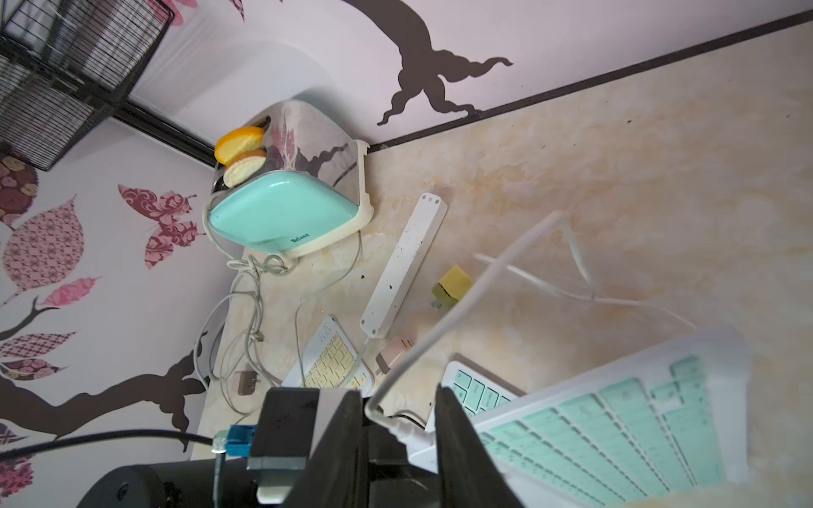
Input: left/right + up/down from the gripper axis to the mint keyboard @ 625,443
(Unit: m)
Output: right: 0.138 m, down: 0.090 m
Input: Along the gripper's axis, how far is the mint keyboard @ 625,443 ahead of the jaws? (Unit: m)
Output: 0.043 m
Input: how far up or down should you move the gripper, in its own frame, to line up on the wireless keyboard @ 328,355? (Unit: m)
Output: down: 0.299 m
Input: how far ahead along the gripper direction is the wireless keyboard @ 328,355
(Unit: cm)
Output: 30.3 cm
